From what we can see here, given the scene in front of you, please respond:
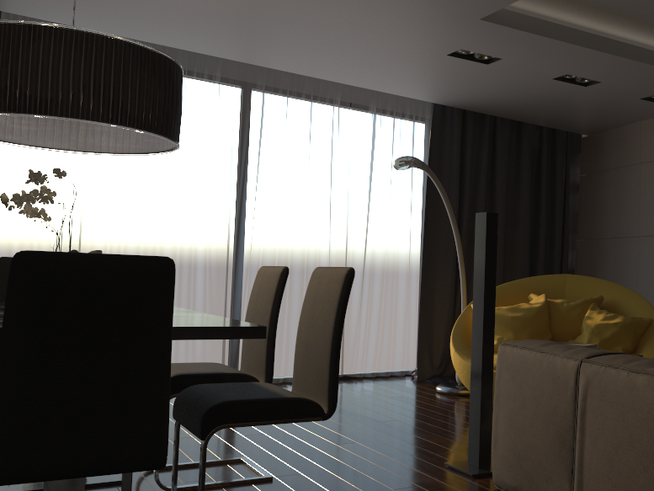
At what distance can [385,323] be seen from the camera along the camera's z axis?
689 cm

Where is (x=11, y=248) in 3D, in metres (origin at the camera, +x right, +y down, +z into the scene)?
(-2.10, 0.02, 5.37)

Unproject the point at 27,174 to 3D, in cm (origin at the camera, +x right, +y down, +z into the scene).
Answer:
(-204, -49, 549)

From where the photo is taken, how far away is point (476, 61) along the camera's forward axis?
5236 mm

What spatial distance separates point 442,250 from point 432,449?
2989 millimetres

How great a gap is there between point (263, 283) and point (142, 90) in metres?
1.21

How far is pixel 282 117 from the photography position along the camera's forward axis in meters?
6.36

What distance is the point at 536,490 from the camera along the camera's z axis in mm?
2825

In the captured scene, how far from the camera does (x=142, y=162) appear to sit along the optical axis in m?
5.80

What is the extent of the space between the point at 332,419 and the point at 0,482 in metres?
3.09

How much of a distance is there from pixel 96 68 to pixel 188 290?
349cm

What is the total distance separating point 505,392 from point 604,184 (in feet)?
15.5

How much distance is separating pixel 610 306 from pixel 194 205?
3311mm

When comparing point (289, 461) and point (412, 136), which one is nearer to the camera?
point (289, 461)

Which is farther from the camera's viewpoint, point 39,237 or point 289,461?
point 39,237

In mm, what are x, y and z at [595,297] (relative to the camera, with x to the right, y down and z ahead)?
(2009, 395, 5352)

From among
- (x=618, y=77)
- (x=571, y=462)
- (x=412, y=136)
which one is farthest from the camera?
(x=412, y=136)

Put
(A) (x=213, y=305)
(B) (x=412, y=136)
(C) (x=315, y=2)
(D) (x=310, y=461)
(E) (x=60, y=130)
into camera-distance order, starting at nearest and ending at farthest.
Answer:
(E) (x=60, y=130)
(D) (x=310, y=461)
(C) (x=315, y=2)
(A) (x=213, y=305)
(B) (x=412, y=136)

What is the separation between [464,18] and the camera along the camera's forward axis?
4.37 m

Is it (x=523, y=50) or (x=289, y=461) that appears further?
(x=523, y=50)

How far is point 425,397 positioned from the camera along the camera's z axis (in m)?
5.73

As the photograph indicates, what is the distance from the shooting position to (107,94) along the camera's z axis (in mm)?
2641

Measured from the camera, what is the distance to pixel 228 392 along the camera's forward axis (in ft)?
9.21
